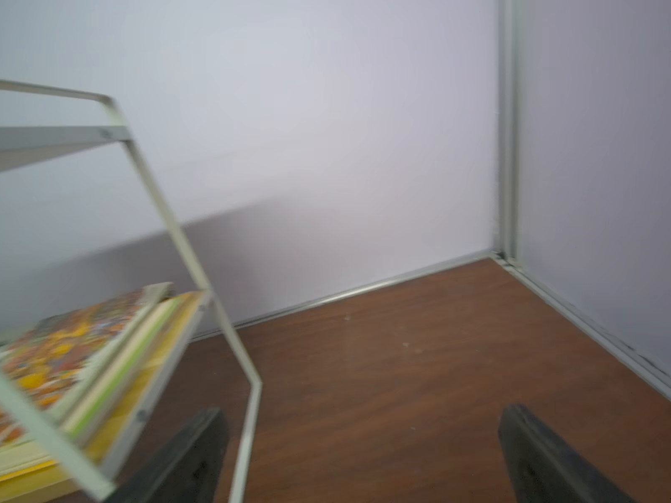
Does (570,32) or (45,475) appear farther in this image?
(570,32)

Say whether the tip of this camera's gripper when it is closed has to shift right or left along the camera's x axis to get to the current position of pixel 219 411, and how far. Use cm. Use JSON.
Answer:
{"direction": "left", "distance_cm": 3.8}

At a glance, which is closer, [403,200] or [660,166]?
[660,166]

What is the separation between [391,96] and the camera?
1.531 feet

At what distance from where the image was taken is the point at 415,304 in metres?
0.513

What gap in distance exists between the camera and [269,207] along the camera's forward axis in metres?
0.521

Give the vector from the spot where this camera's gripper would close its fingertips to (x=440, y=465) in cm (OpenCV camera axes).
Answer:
(10.2, 15.1, 18.6)

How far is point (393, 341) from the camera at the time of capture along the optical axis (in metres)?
0.445

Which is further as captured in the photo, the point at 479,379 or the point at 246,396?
the point at 246,396

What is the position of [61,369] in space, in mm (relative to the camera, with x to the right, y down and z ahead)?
(-236, 95, 253)

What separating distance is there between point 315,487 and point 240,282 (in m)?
0.360

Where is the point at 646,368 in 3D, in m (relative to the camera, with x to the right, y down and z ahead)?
(0.370, 0.130, 0.322)

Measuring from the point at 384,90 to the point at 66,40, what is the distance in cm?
46.7

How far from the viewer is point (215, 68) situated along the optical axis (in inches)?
17.22

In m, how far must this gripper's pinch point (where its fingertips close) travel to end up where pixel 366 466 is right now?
0.262

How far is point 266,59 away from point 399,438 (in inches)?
20.45

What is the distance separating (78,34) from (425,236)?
2.048 feet

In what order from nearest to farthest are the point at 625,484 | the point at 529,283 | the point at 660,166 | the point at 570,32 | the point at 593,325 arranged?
the point at 625,484, the point at 660,166, the point at 570,32, the point at 593,325, the point at 529,283

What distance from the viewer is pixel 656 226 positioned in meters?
0.296

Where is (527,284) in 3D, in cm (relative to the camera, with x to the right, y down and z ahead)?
(33.5, 5.4, 48.0)

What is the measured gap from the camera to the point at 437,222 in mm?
556

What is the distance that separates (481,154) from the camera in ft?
1.674

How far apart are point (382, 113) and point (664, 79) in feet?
1.075

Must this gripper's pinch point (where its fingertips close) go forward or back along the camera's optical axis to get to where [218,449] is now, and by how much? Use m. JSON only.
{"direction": "back", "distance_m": 0.020}

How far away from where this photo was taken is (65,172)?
467 millimetres

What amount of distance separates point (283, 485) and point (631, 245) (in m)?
0.479

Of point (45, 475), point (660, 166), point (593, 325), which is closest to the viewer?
point (45, 475)
